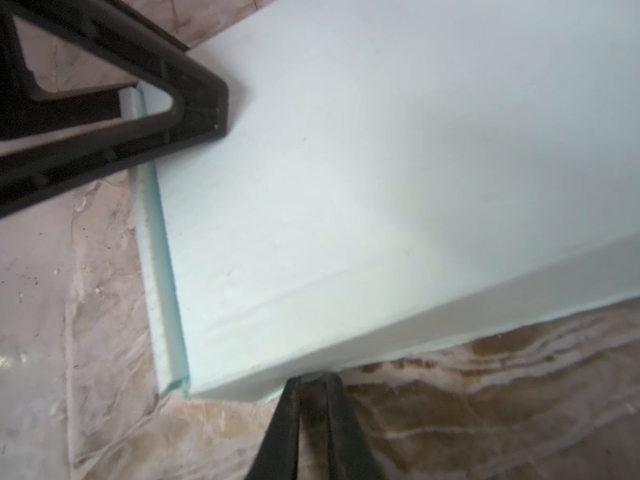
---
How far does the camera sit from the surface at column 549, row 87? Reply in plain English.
Around 6.9 cm.
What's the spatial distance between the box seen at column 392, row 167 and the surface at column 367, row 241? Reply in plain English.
Roughly 2.1 cm in a straight line.
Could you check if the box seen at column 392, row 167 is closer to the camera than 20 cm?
Yes.
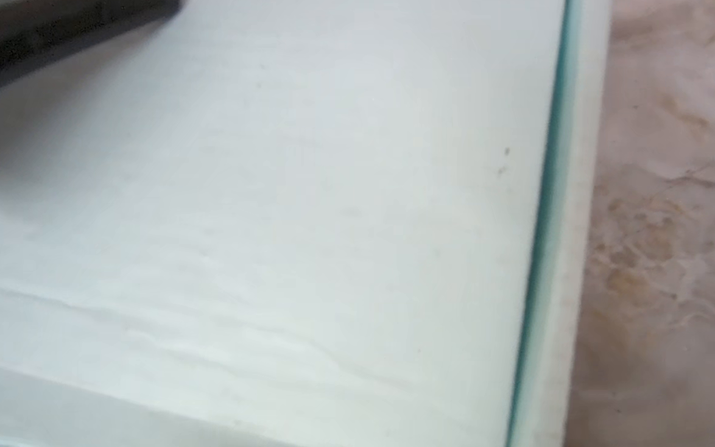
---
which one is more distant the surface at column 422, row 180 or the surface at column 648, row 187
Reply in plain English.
Farther: the surface at column 648, row 187
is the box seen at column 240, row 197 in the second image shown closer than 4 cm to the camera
No.
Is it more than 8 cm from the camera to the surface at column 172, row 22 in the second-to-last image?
Yes.
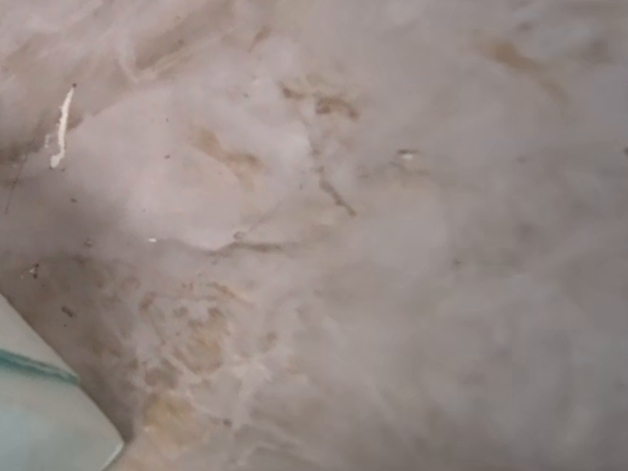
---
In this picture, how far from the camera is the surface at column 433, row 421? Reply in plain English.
Depth: 10.3 cm.
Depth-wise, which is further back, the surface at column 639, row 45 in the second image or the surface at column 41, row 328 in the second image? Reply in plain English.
The surface at column 639, row 45 in the second image is further away.
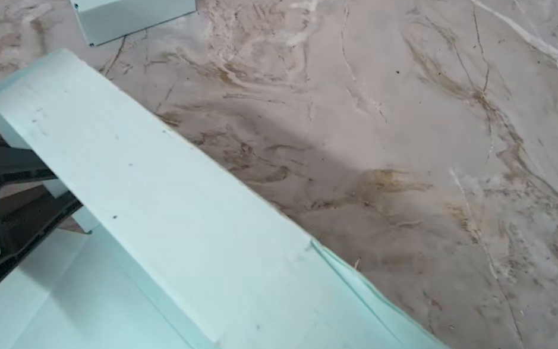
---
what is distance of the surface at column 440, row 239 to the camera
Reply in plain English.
It's roughly 30.4 cm from the lens.
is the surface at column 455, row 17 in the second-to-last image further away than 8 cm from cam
Yes.
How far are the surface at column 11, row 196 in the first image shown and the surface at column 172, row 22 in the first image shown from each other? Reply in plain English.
15.8 cm or so.
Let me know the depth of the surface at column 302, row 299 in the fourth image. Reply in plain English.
11.8 cm, roughly.
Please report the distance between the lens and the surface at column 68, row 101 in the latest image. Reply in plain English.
Depth: 16.4 cm.
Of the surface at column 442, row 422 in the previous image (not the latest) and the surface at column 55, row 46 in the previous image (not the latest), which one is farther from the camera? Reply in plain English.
The surface at column 55, row 46 in the previous image (not the latest), by depth.
